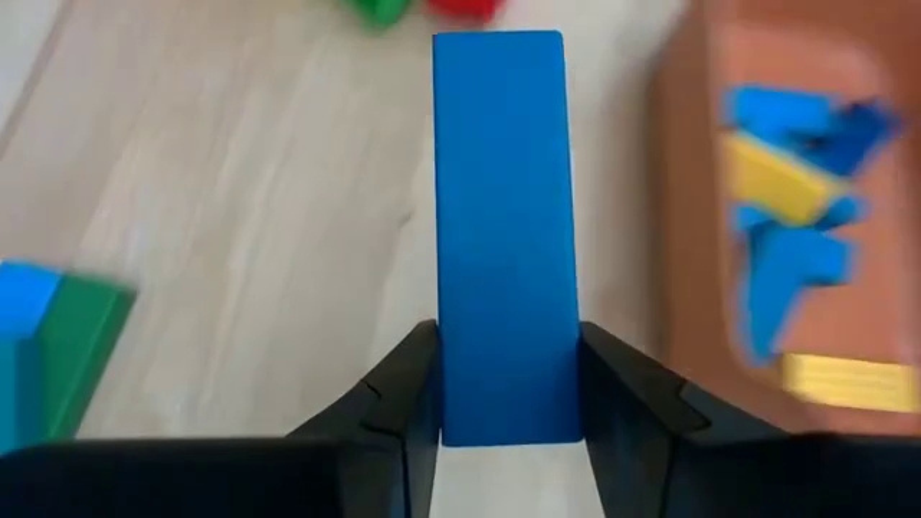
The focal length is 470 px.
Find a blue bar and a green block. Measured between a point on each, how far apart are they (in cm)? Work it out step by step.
Blue bar: at (504, 189), depth ≈ 10.1 cm
Green block: at (91, 302), depth ≈ 19.6 cm
Difference in the image plane ≈ 17.0 cm
Depth difference = 19.6 - 10.1 = 9.5 cm
Total distance = √(difference in the image plane² + depth difference²) = √(17.0² + 9.5²) = 19.5 cm
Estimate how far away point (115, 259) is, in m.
0.213
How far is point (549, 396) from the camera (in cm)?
9.6
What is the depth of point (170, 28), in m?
0.237
